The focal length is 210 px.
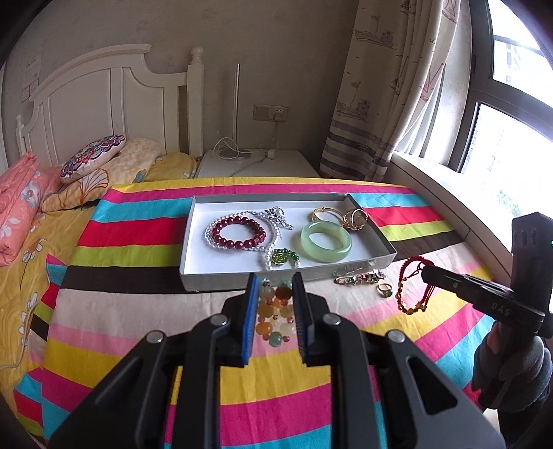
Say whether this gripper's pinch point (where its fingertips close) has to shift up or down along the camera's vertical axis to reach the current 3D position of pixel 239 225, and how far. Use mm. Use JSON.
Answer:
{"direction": "up", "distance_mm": 39}

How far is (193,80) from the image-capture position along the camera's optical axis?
77.1 cm

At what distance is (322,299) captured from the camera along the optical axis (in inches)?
3.82

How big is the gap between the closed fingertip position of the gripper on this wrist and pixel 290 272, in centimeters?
11.1

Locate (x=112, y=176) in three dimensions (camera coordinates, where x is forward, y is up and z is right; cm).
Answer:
(62.0, 19.5, -62.5)

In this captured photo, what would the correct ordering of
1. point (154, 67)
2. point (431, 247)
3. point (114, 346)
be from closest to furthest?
point (114, 346) < point (431, 247) < point (154, 67)

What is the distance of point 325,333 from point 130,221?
373mm

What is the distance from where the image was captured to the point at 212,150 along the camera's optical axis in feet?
3.449

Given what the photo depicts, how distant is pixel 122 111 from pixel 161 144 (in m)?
0.311

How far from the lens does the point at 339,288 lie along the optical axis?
26.0 cm

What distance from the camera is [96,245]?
0.853ft

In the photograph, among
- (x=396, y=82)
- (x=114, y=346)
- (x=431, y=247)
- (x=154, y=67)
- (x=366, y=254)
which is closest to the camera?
(x=114, y=346)

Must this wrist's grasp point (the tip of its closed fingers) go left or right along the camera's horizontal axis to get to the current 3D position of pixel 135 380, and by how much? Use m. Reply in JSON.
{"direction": "left", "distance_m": 0.048}

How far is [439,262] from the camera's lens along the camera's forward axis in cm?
31.2

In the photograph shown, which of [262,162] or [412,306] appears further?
[262,162]

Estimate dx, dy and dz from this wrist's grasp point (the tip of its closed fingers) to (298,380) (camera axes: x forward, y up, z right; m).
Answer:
(0.034, -0.112, 0.022)

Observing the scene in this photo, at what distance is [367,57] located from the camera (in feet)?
1.999

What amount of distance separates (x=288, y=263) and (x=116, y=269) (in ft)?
0.803

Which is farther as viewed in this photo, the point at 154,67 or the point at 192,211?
the point at 154,67

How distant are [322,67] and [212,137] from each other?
70.1cm

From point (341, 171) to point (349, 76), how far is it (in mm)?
441

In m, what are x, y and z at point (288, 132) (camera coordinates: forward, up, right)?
(1.080, 0.520, 0.071)

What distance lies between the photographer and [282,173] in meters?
0.871

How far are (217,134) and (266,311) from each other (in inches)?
42.82

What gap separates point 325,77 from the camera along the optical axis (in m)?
0.906

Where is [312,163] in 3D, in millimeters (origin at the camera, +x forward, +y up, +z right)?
(1211, 378, 216)

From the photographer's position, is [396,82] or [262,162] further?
[262,162]
